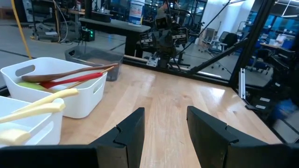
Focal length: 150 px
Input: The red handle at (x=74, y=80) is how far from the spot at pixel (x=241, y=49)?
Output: 702 mm.
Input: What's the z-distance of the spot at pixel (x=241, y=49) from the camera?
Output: 691 mm.
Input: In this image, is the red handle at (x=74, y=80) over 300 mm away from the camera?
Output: Yes.
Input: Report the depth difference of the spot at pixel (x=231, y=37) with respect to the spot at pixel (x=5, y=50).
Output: 1474 mm.
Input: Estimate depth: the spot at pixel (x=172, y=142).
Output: 333 mm.
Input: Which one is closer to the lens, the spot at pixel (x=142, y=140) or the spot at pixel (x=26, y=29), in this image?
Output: The spot at pixel (x=142, y=140).
